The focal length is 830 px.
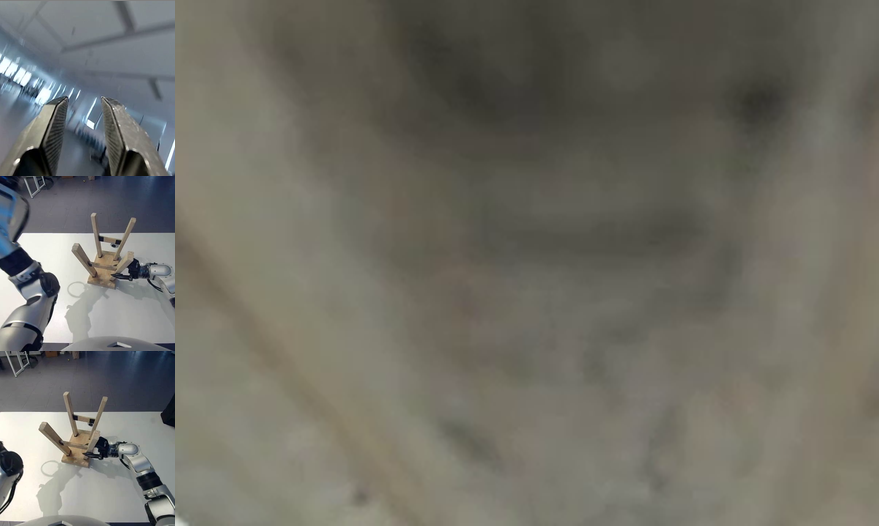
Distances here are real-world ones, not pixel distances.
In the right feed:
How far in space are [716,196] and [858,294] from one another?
1.0 cm

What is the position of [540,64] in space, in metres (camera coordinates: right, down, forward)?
(0.001, -0.008, 0.034)

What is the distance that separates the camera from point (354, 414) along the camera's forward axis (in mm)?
48

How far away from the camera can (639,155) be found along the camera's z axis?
0.115 ft

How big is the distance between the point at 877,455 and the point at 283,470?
3.6 centimetres

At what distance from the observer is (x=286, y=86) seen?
0.04m

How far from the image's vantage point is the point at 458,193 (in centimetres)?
3.7

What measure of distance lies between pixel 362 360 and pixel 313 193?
11 millimetres

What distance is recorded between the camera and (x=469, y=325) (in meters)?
0.04

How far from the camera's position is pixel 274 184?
38mm

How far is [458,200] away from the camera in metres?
0.04

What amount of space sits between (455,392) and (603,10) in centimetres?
2.2

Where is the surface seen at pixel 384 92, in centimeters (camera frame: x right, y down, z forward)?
(-0.6, -0.7, 3.5)

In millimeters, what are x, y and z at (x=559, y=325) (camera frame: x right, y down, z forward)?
(2, 3, 41)

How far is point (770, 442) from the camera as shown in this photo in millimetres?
47

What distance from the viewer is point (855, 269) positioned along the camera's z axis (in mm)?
38
